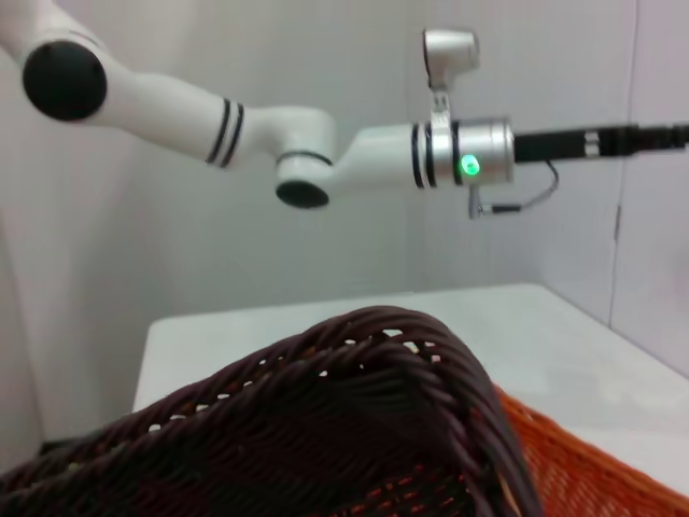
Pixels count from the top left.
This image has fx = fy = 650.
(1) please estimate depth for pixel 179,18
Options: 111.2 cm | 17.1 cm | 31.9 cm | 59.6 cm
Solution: 111.2 cm
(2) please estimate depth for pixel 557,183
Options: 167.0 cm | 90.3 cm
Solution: 90.3 cm
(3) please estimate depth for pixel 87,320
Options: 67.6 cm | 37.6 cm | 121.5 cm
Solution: 121.5 cm
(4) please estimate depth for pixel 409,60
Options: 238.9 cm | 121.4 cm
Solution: 121.4 cm
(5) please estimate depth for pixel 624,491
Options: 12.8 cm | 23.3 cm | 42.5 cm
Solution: 42.5 cm
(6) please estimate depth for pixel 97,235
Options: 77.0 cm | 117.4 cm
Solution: 117.4 cm
